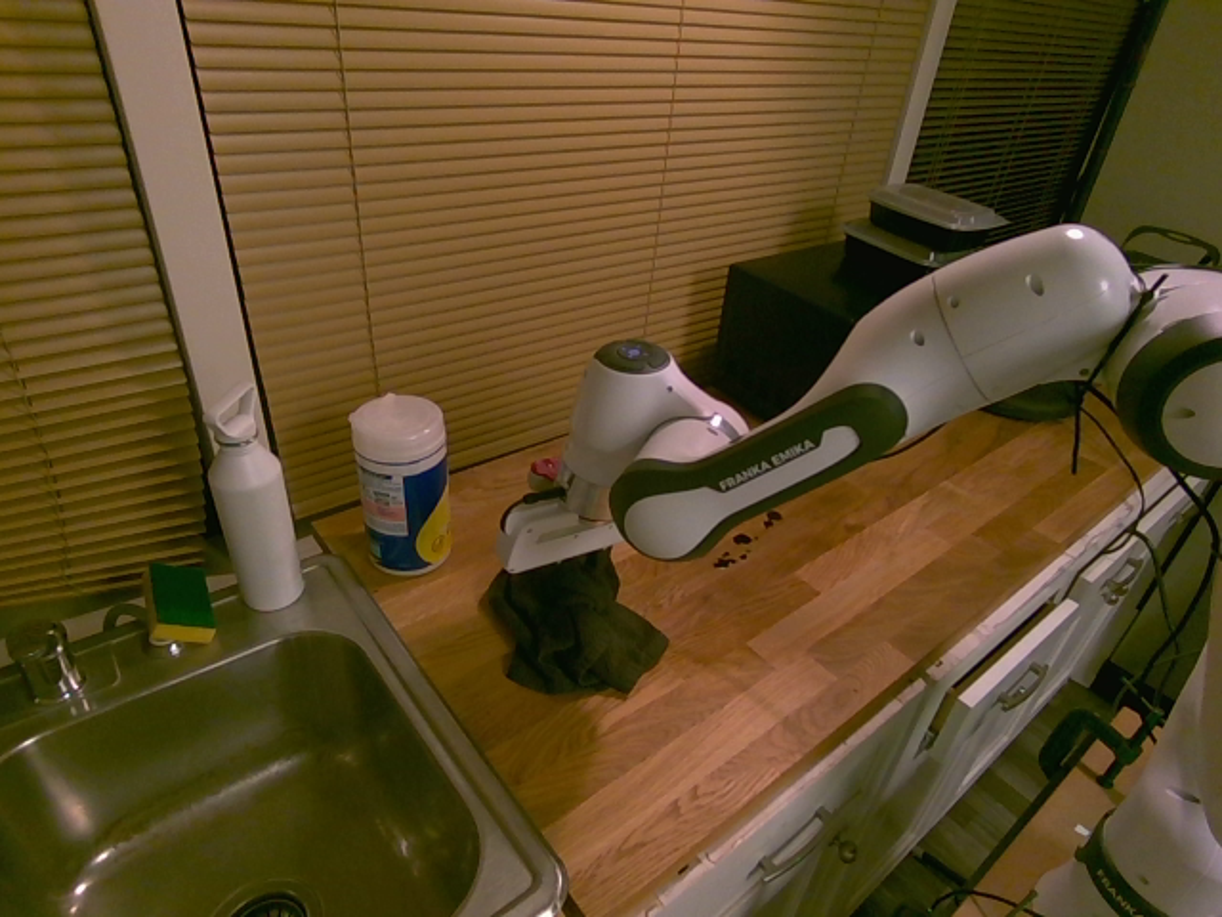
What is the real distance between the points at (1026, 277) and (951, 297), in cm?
4.8
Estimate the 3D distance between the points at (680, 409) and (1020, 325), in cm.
28.6
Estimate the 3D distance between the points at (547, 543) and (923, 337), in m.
0.422
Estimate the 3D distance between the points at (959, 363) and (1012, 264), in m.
0.074
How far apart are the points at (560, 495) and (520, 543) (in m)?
0.063
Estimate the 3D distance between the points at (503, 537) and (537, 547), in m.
0.037
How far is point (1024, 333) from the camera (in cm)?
51.9
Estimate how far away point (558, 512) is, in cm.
77.8
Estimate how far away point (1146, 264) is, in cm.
56.6
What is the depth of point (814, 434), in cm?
57.0
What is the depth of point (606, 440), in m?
0.716
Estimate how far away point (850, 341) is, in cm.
59.6
